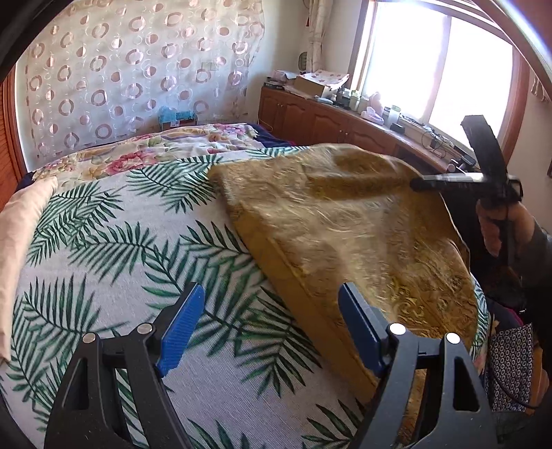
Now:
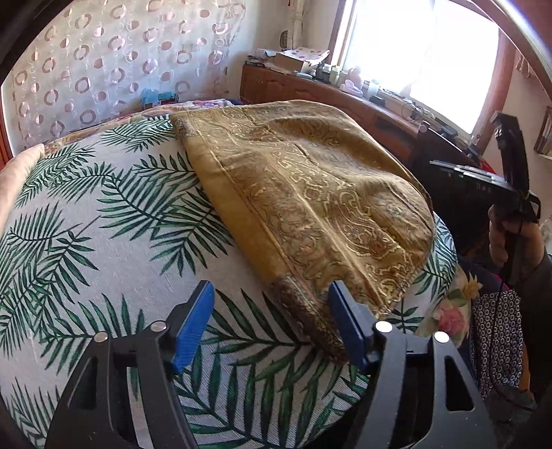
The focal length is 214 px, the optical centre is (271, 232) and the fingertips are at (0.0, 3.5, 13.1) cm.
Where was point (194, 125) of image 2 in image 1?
[237, 189]
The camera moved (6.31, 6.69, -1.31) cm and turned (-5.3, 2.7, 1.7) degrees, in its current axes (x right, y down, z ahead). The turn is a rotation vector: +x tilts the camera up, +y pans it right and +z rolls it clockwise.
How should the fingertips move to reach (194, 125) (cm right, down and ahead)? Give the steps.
Match in image 1: (237, 189)
Lens distortion: too large to triangulate
Depth by eye ≈ 24.3 cm
Right of the camera ≈ -10.1 cm
Down from the camera ≈ -14.2 cm
Offset = (right, down, depth) - fingertips = (-10.1, -14.2, 24.3) - (0.0, 3.5, 13.1) = (-10.1, -17.7, 11.2) cm
Between the fingers? no
